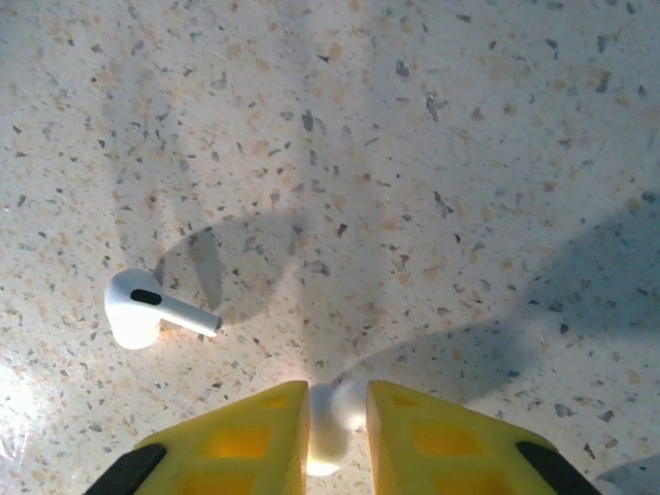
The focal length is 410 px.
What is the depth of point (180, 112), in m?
0.112
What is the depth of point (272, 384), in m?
0.116
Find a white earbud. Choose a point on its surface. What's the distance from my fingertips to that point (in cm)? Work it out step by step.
Where the fingertips would meet: at (337, 401), depth ≈ 9.3 cm
White earbud: at (332, 429), depth ≈ 11.3 cm
Forward = object depth - fingertip depth = 11.3 - 9.3 = 2.0 cm
Right of the fingertips ≈ -0.1 cm
Down from the fingertips ≈ 1.6 cm
Distance = √(forward² + right² + down²) = √(2.0² + (-0.1)² + 1.6²) = 2.6 cm
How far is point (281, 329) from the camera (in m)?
0.114
